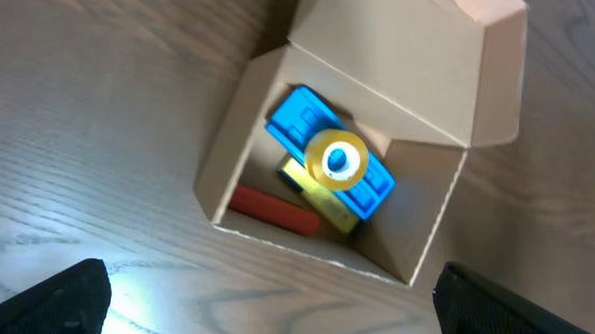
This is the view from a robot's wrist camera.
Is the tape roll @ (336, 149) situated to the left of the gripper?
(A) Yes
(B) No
(B) No
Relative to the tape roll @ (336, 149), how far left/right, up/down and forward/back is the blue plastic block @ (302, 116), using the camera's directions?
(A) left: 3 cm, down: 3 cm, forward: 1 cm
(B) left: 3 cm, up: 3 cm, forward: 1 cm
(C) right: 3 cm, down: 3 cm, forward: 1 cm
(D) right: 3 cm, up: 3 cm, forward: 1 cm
(B) left: 3 cm, up: 3 cm, forward: 1 cm
